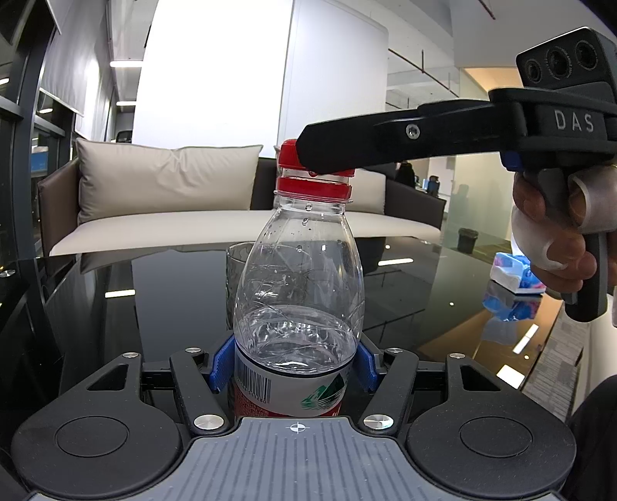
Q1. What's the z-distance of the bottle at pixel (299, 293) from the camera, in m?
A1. 0.100

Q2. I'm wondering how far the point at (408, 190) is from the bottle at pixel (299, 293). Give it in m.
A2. 1.707

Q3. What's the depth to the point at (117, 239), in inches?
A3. 28.2

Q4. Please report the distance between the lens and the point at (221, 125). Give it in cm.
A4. 142.2

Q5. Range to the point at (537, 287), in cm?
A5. 46.8

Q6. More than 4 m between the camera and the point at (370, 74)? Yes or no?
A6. No.

